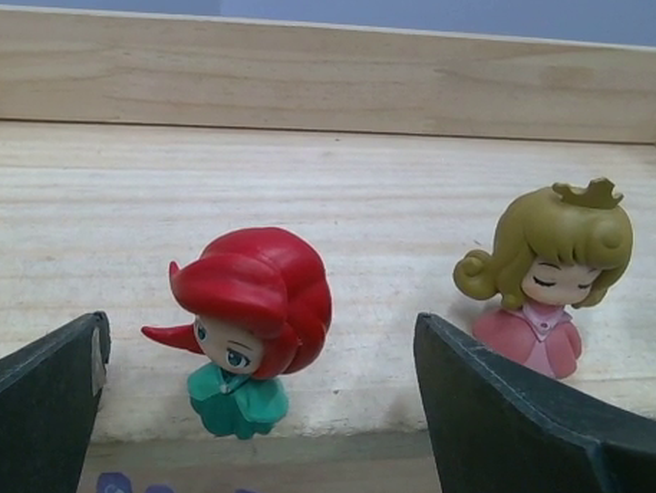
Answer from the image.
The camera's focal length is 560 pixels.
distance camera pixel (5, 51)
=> 248 millimetres
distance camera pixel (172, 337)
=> 146 millimetres
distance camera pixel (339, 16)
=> 622 millimetres
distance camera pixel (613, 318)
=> 201 millimetres
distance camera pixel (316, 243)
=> 215 millimetres
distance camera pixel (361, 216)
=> 235 millimetres
